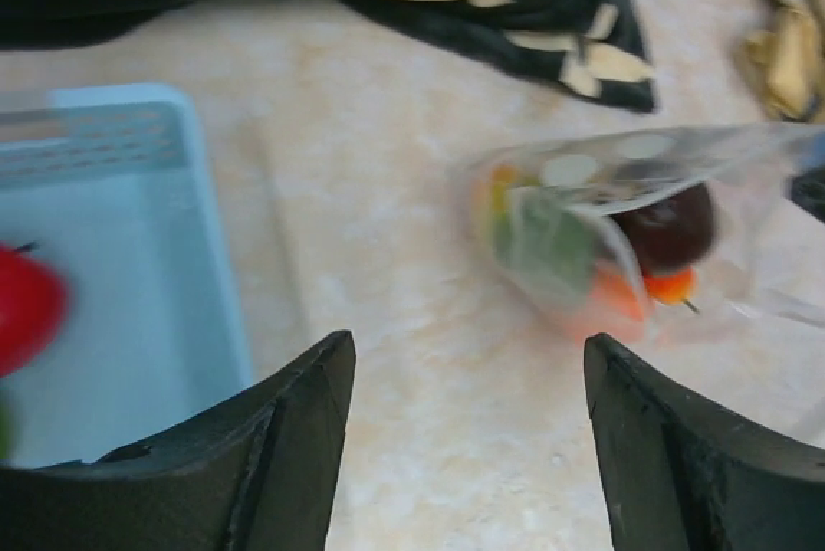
(1) Told to pick the object farther left in the photo, which should the robot choose: the dark red toy apple located at (33, 292) or the food located at (669, 232)?
Solution: The dark red toy apple
(2) To push the dark red toy apple located at (33, 292) toward the food located at (669, 232), should I put my hand on the right or left side of the dark red toy apple located at (33, 292), as seen from the camera?
Solution: Left
